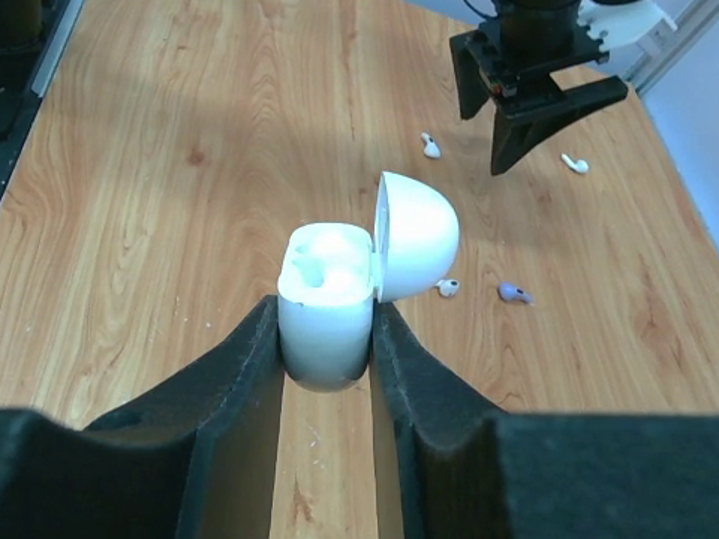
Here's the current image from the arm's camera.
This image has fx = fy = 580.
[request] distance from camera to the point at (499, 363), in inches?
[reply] ~17.9 inches.
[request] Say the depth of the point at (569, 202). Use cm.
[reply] ~61.2 centimetres.
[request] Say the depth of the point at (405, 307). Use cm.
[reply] ~44.9 centimetres.
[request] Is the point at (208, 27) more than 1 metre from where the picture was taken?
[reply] No.
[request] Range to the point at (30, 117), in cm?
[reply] ~40.6 centimetres.
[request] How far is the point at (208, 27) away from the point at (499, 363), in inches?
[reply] ~15.8 inches.
